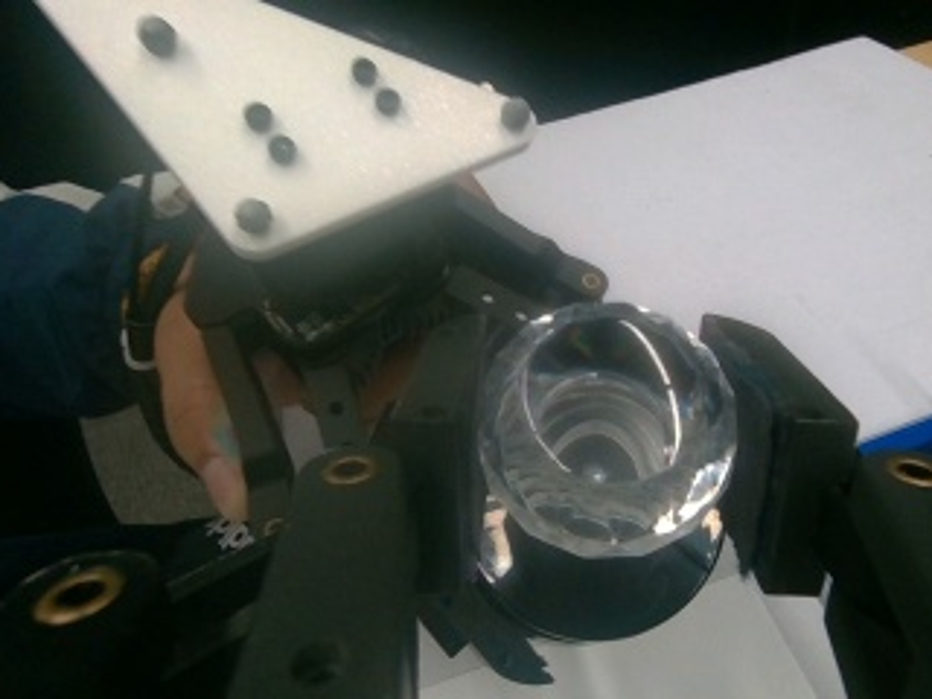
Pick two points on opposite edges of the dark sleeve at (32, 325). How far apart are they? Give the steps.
Actual size ≈ 8.7 cm
Opposite edges: (32, 196), (32, 417)
Size in pixels = 417 - 196 = 221 px
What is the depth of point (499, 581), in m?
0.10
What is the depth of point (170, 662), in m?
0.06
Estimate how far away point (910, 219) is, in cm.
35.6
